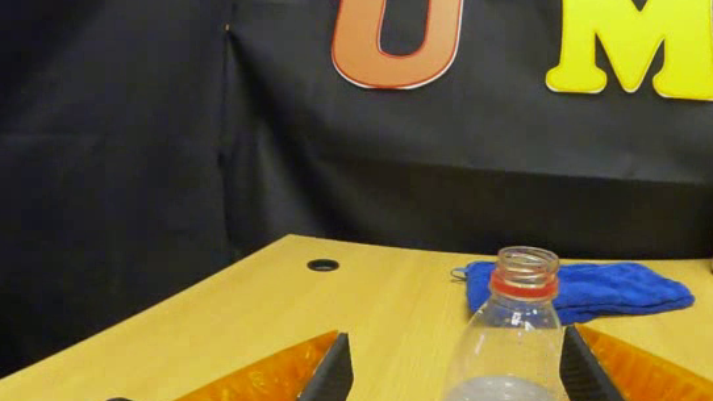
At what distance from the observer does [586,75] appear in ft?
1.927

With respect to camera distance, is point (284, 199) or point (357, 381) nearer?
point (357, 381)

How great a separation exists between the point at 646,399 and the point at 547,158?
615mm

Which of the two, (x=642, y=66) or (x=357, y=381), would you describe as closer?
(x=357, y=381)

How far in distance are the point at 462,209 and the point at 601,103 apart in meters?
0.322

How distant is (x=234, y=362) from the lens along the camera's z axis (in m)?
0.372

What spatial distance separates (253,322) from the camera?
458 mm

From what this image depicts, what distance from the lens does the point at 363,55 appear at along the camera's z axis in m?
0.762

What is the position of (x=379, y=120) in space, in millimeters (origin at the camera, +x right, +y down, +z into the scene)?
(39, -166, 756)

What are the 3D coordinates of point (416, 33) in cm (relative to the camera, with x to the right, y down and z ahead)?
(10.0, -35.2, 72.0)

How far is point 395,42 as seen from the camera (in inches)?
29.04

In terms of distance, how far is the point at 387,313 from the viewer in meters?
0.489

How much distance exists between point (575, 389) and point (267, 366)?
0.103 m

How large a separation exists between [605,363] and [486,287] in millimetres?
410

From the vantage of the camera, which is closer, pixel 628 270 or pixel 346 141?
pixel 628 270

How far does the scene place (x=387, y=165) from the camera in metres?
0.759

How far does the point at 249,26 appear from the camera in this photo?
32.41 inches
